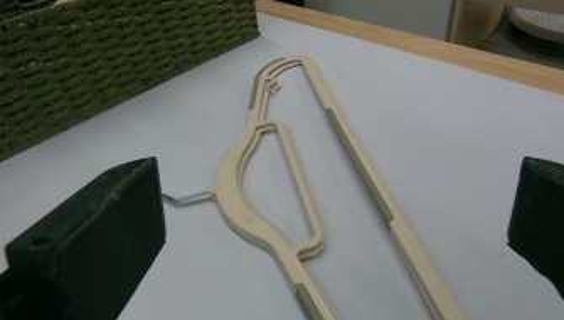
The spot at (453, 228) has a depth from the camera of 25.2 cm.
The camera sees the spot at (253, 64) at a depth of 47.4 cm.
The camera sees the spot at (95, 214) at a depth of 6.9 cm.
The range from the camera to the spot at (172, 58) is 45.8 cm.
